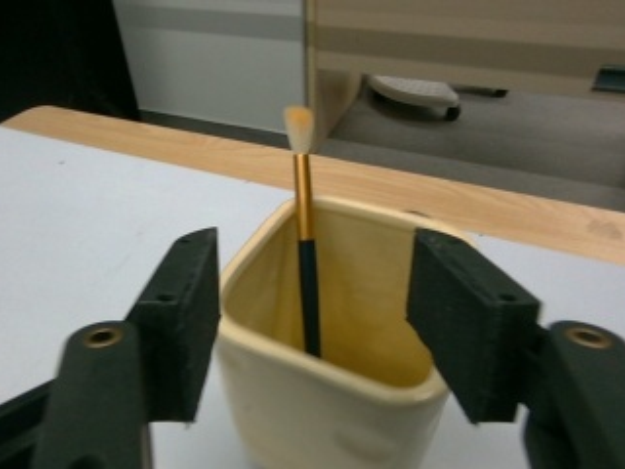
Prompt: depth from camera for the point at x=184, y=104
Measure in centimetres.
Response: Close to 158.2 cm.

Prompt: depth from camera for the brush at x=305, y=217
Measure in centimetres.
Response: Close to 17.4 cm.

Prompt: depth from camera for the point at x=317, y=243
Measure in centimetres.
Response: Close to 19.3 cm.

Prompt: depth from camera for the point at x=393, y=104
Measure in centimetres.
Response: Close to 188.9 cm.

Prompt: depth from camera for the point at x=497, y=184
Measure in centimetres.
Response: Close to 142.4 cm.

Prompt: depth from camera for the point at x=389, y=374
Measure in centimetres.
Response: Close to 21.4 cm.

